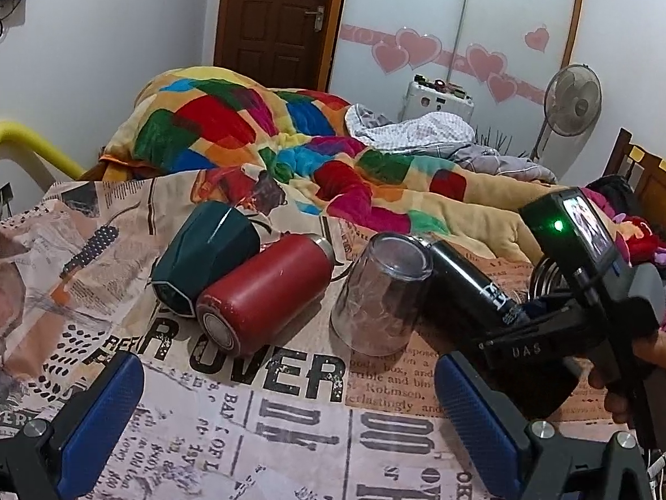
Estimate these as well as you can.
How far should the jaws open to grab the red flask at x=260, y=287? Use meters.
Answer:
I'd put it at 0.060 m.
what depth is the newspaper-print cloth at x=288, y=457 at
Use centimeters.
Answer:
Maybe 20.7 cm.
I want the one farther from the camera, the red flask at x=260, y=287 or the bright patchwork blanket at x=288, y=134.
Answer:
That would be the bright patchwork blanket.
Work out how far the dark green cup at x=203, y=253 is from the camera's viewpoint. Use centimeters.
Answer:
The dark green cup at x=203, y=253 sits about 27.1 cm away.
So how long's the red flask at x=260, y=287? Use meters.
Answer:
I'd put the red flask at x=260, y=287 at 0.127 m.
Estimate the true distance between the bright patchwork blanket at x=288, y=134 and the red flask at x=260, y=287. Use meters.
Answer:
It comes to 0.714 m.
